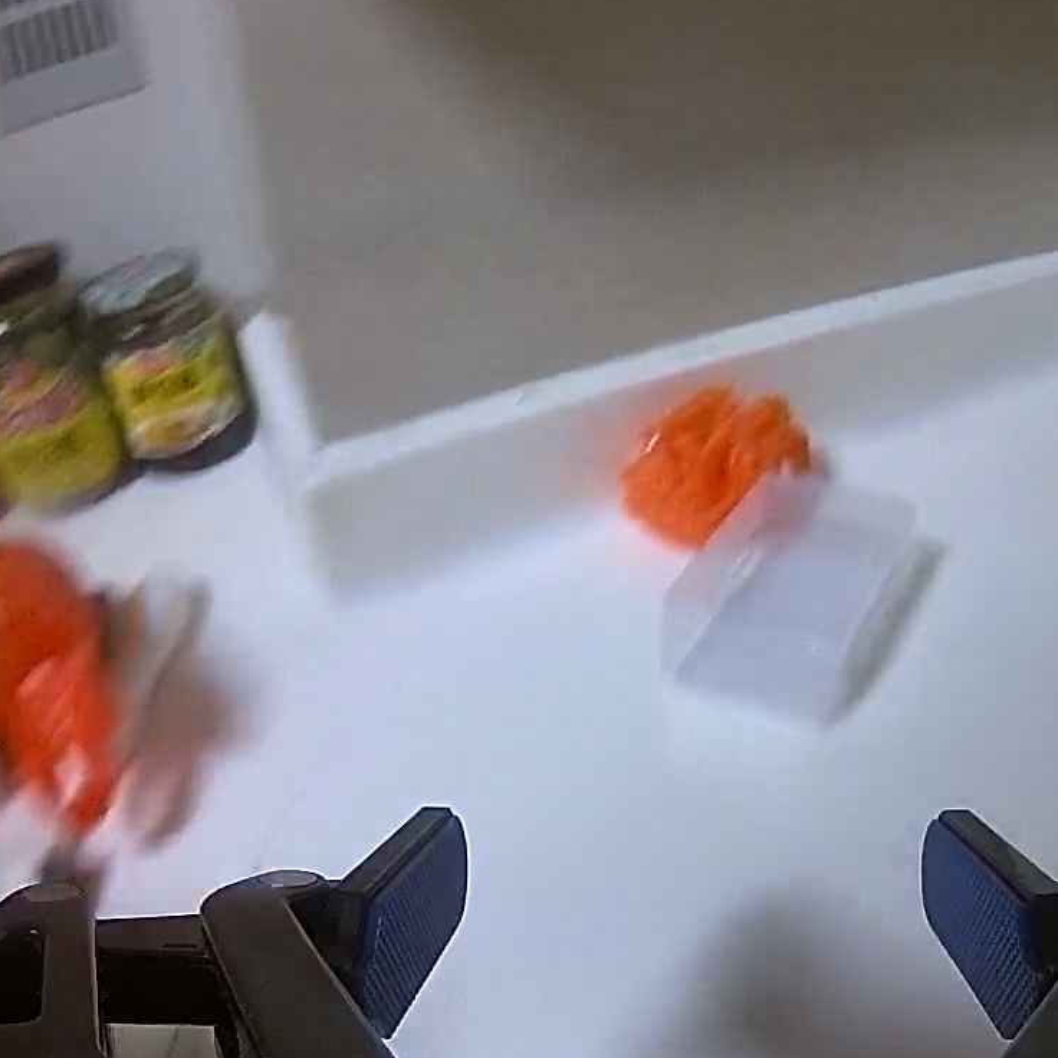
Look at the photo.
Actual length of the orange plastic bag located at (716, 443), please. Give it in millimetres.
around 70 millimetres

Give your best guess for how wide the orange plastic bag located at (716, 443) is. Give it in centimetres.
around 4.0 centimetres

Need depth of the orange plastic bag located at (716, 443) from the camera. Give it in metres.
around 0.373 metres

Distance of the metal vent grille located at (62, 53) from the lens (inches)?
around 16.4 inches

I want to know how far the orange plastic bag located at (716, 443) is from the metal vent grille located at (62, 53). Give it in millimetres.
around 381 millimetres

